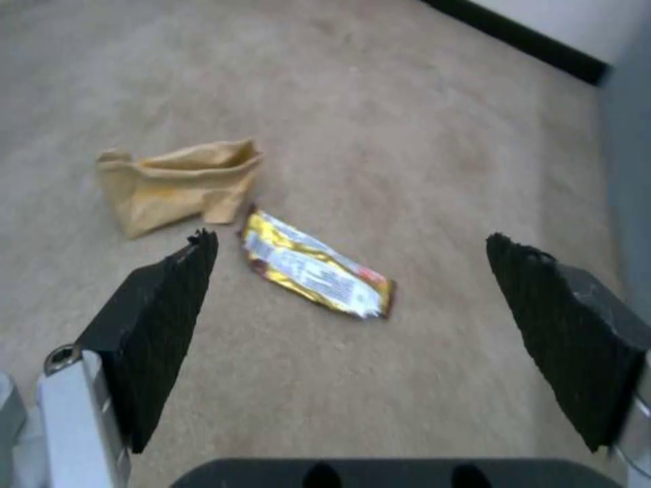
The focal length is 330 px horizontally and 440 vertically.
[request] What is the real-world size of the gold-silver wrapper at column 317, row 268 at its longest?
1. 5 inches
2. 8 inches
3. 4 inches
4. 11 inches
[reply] 2.
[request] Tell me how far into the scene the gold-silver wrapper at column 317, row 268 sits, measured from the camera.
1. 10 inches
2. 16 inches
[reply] 2.
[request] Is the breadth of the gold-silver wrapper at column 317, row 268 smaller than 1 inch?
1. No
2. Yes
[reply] 1.
